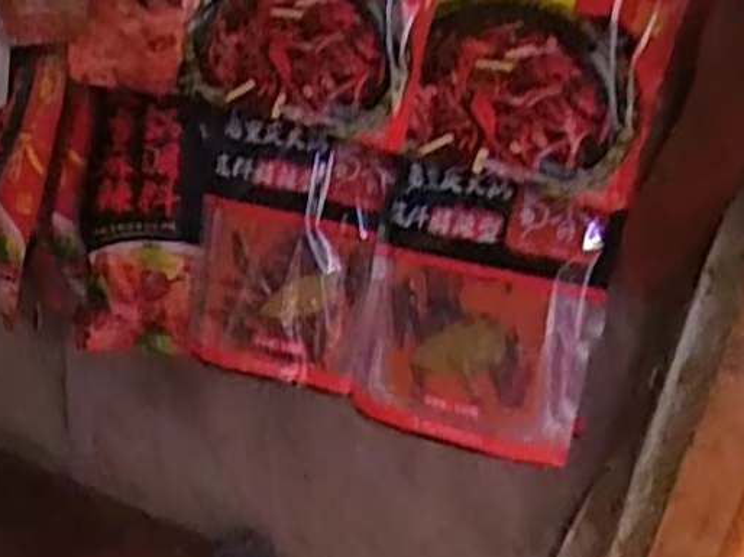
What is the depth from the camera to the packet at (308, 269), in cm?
74.5
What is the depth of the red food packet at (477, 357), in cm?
69.4
